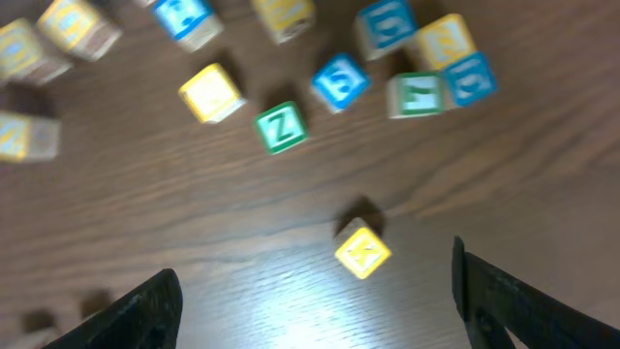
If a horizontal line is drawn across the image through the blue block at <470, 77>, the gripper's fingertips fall below it.
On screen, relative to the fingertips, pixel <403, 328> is lower.
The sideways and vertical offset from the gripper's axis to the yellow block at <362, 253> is 41 mm to the right and 81 mm down.
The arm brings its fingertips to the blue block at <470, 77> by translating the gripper 116 mm to the right, 41 mm up and 160 mm forward.
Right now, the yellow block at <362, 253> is 148 mm from the gripper tips.
